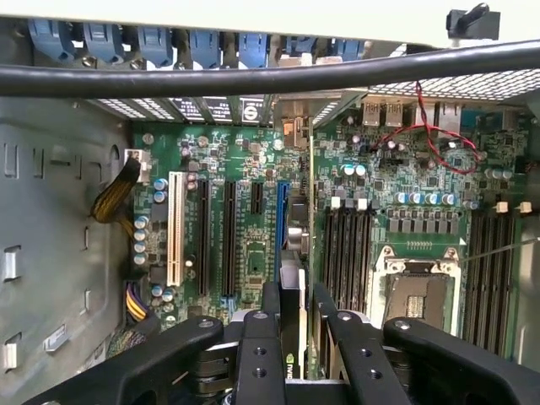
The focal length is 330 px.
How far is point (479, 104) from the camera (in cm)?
23.9
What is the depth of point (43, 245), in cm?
15.9
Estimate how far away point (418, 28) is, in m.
0.112
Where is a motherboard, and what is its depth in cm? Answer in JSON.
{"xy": [229, 197], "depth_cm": 25.6}
